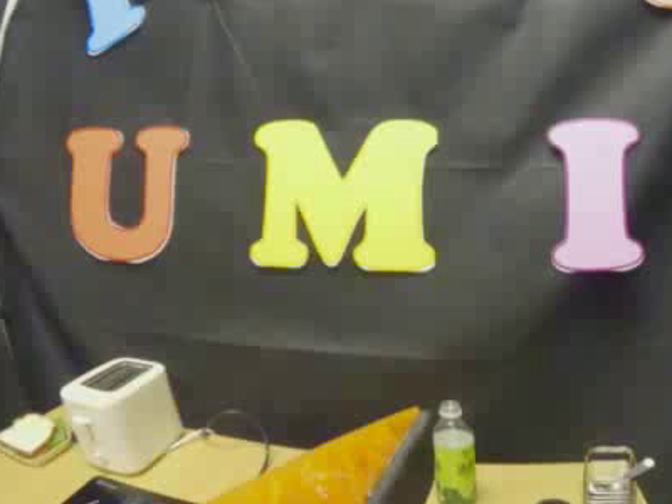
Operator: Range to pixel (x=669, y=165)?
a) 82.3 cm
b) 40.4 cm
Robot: a
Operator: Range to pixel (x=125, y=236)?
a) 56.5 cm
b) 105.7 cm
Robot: b
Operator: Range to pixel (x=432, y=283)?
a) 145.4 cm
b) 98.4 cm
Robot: b
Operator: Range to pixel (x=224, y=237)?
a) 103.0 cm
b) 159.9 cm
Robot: a
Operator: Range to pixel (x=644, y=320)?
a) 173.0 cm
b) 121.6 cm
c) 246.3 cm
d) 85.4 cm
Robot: d
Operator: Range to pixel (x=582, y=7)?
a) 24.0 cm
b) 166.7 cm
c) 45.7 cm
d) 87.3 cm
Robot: d
